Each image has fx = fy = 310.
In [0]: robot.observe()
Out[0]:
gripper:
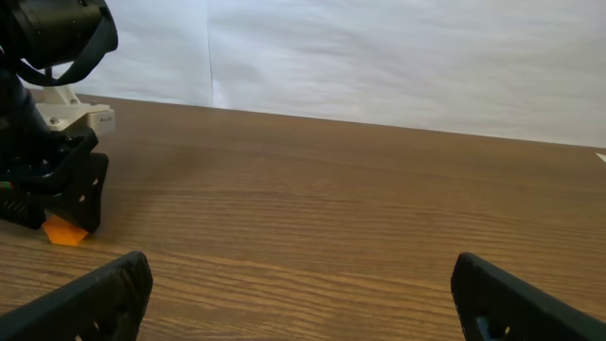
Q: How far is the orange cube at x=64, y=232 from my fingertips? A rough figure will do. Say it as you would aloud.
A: thirty-two centimetres
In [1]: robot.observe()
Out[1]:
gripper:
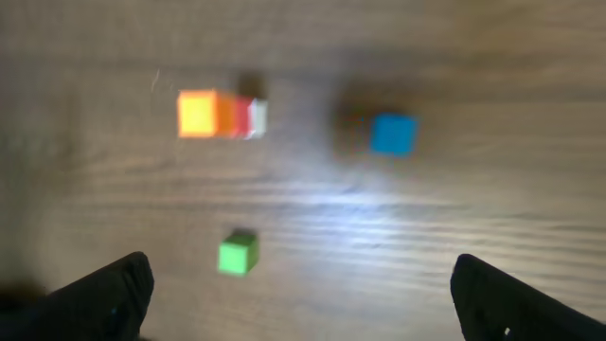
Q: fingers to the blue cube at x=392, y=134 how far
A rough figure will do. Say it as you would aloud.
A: fourteen centimetres
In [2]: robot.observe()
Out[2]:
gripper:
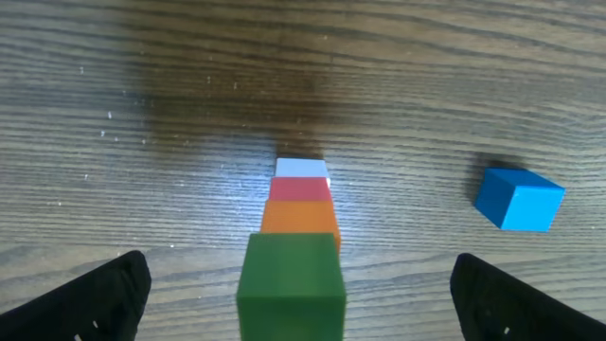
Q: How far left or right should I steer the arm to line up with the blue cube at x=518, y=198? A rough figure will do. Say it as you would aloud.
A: right by eleven centimetres
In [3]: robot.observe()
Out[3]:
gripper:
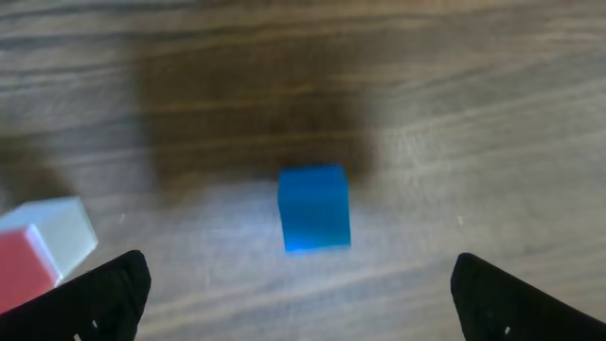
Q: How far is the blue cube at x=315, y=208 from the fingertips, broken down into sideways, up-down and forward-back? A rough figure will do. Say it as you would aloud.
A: right by zero centimetres, up by one centimetre, forward by two centimetres
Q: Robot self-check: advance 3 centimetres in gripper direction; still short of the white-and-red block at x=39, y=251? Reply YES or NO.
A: NO
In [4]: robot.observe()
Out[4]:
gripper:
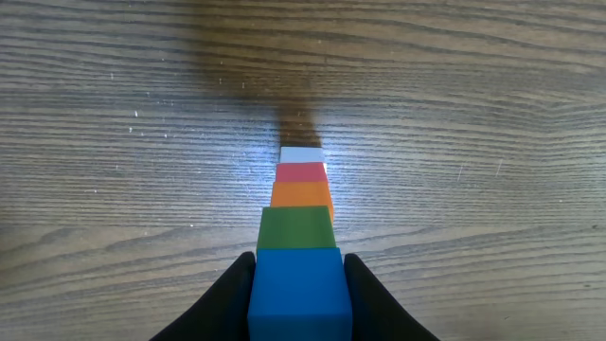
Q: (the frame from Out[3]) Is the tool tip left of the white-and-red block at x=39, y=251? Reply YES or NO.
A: NO
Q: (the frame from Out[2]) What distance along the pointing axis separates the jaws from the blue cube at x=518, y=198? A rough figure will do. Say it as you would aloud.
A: six centimetres
